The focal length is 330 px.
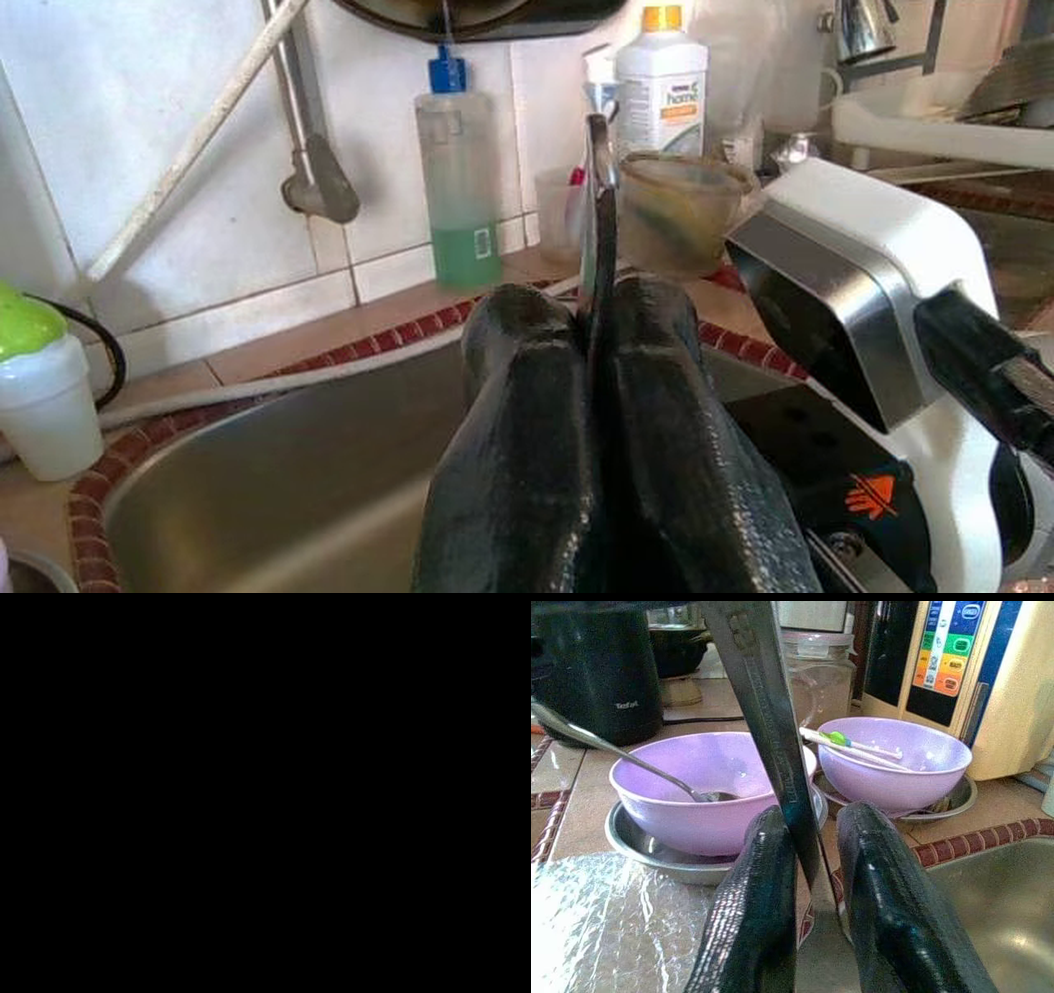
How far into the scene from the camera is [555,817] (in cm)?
28.9

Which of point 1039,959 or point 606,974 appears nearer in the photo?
point 606,974

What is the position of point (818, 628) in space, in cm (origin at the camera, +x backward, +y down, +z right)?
(-40.7, -20.6, 3.3)

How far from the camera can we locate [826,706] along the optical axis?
1.430 ft

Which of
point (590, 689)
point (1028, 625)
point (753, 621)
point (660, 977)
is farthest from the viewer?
point (590, 689)

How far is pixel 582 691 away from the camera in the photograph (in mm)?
380

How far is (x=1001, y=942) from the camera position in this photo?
1.170 ft

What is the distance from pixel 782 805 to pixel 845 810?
0.077 ft

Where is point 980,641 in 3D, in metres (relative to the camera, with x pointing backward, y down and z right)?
(-0.311, -0.145, 0.181)

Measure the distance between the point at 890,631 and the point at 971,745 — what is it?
18.8 centimetres

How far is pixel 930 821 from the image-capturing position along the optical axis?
29.9cm

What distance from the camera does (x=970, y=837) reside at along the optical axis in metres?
0.301

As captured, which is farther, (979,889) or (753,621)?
(979,889)

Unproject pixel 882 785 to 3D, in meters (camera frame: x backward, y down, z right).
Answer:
(-0.266, -0.006, 0.074)

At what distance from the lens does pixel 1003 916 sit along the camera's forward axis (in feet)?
1.149

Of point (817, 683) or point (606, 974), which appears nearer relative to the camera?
point (606, 974)

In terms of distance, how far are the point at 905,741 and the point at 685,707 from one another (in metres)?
0.415

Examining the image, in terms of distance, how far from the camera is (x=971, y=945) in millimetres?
57

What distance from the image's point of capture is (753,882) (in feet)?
0.208

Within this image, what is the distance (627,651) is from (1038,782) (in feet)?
1.675

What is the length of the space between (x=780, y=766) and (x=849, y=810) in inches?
1.10

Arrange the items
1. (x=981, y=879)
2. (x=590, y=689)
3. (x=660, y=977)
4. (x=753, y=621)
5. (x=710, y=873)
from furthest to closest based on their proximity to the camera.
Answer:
(x=590, y=689) → (x=981, y=879) → (x=710, y=873) → (x=660, y=977) → (x=753, y=621)

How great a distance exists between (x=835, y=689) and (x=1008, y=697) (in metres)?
0.197
